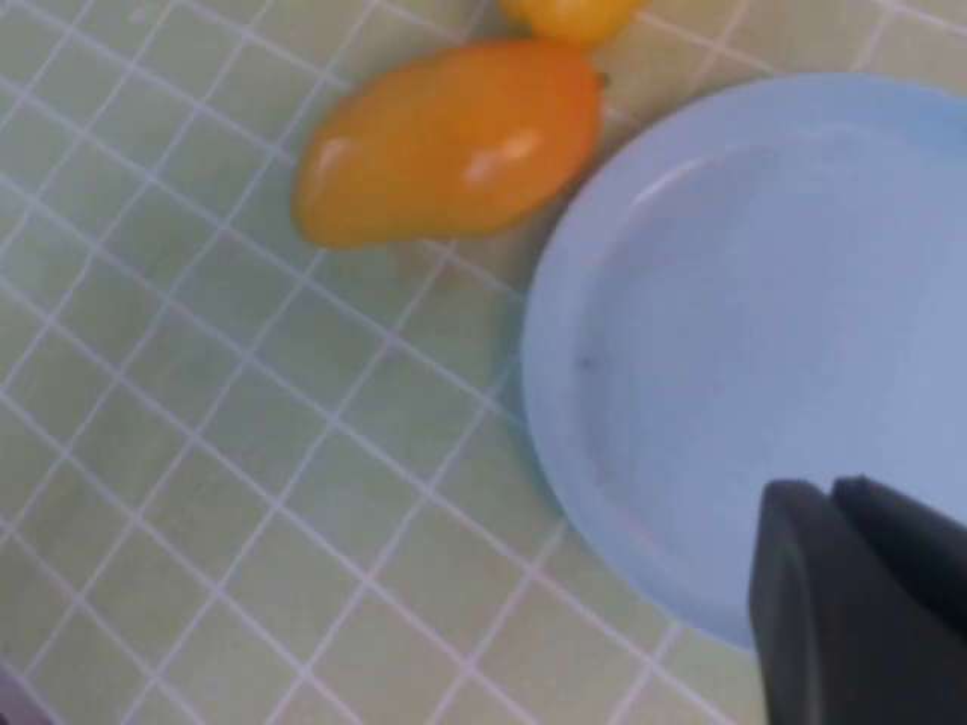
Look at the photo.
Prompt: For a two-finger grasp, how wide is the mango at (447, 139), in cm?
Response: 6.5cm

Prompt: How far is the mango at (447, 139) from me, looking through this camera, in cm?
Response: 31.8cm

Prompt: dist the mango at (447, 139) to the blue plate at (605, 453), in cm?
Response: 12.2cm

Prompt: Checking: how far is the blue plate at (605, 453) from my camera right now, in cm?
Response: 31.9cm

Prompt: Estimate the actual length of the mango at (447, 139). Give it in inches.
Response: 4.3in

